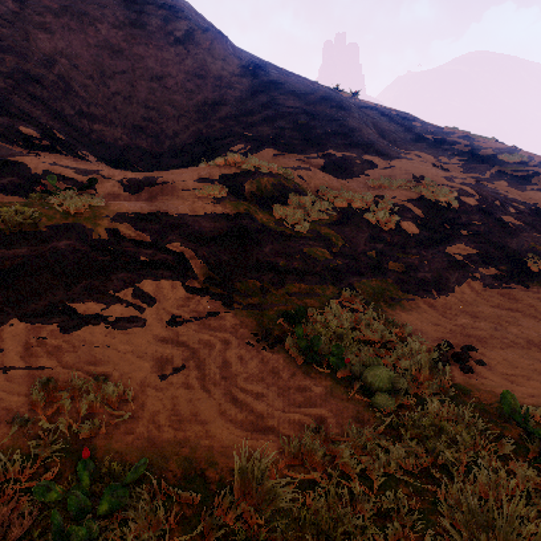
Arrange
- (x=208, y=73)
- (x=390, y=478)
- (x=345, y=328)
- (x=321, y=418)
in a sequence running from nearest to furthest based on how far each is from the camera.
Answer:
(x=390, y=478), (x=321, y=418), (x=345, y=328), (x=208, y=73)

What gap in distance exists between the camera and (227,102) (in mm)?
14899

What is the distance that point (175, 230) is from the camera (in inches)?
248

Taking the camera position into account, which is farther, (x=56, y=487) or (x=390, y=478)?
(x=390, y=478)

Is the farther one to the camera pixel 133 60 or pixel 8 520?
pixel 133 60

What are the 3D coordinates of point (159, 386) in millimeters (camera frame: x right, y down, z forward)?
(-1024, 1053, 3957)

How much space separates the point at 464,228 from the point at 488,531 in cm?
850

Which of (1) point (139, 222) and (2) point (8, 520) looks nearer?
(2) point (8, 520)

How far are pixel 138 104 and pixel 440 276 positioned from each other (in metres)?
10.6

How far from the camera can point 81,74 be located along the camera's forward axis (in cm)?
1212

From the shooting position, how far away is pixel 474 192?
1185cm

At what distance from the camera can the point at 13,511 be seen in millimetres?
2638

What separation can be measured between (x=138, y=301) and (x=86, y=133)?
8.13m

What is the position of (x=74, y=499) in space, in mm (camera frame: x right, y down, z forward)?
(-1105, 1277, 2450)

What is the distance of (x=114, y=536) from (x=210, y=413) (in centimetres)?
142

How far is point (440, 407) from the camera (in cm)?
418

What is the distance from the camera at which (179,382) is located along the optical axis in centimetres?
404

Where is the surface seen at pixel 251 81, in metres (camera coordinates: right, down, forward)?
(-0.77, -7.45, 16.12)

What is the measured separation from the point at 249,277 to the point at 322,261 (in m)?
1.52

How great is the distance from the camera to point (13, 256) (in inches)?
190

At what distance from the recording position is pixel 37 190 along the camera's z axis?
288 inches

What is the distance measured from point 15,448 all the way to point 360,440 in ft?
8.42

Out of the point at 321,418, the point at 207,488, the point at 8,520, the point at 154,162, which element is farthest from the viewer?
the point at 154,162
